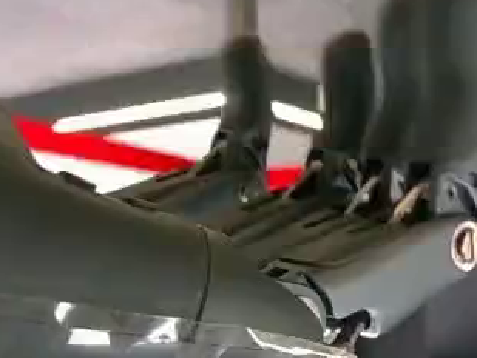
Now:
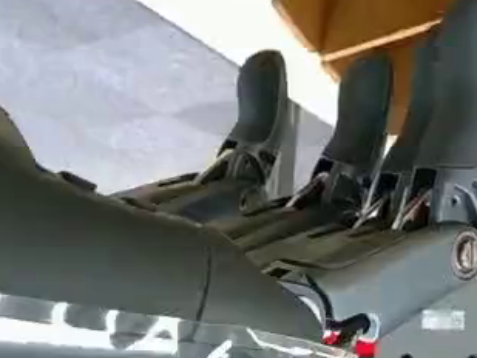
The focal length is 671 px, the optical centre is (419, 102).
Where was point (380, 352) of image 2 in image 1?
hidden
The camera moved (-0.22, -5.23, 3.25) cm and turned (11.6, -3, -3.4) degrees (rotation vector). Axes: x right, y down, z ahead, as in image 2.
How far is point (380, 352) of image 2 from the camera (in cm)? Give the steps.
Match in image 1: hidden, so can't triangulate
Depth by eye ~ 105.3 cm
